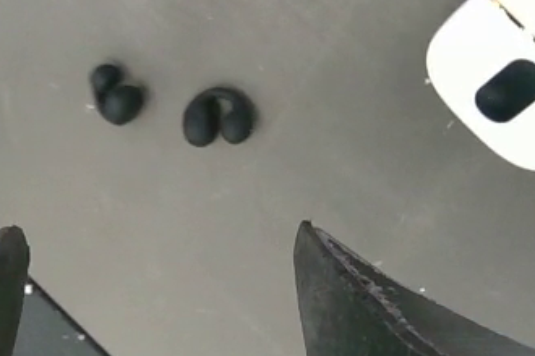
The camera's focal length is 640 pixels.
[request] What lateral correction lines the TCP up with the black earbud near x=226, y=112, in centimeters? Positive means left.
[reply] -2
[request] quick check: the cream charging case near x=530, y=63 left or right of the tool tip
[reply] right
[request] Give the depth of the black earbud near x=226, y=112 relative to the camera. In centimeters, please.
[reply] 24
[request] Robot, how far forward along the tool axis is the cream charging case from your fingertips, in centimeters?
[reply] 5
